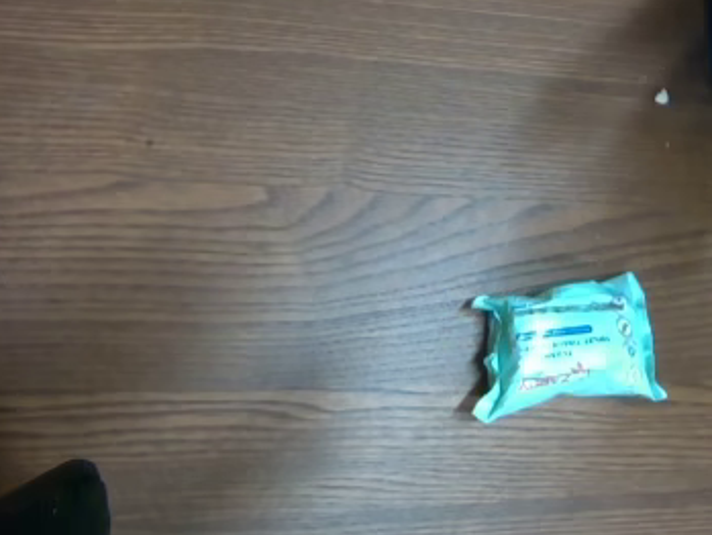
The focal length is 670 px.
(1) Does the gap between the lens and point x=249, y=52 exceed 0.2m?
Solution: Yes
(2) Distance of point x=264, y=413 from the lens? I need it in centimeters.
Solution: Around 40.0cm
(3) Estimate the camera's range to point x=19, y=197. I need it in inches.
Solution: Around 15.9in
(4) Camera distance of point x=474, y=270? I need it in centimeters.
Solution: Around 42.5cm
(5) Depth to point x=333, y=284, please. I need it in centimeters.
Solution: Around 41.5cm
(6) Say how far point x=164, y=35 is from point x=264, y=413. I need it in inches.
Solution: Around 9.4in
